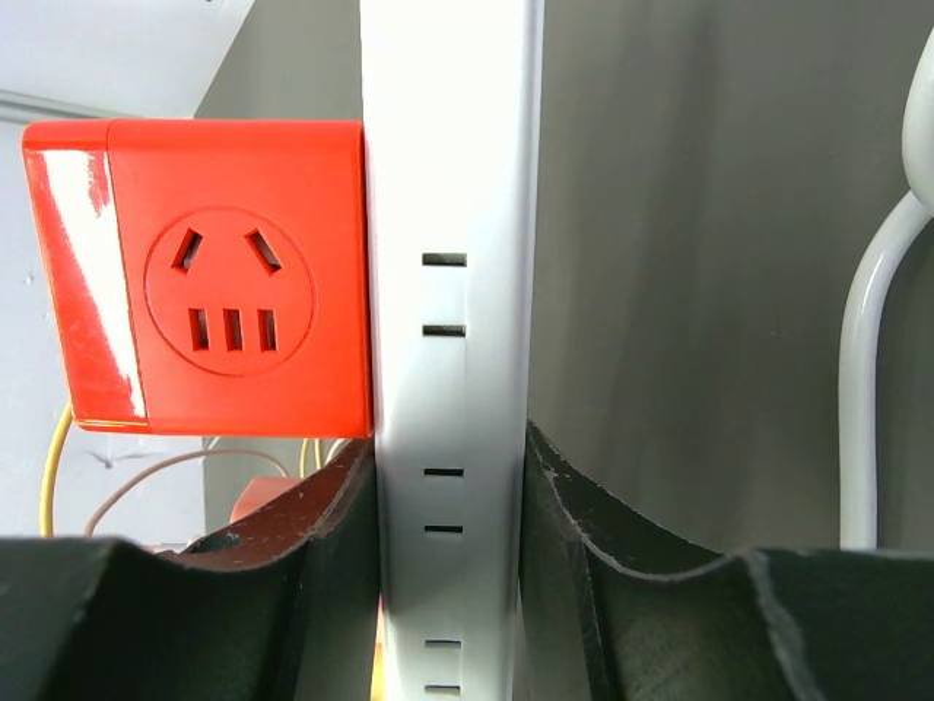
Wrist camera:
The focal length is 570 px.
Q1. What does the red adapter at (x=202, y=241) measure across? Roughly is fine.
A1. 6 centimetres

Q2. what is distance of the red adapter at (x=202, y=241) to the camera
Roughly is fine.
A2. 10 centimetres

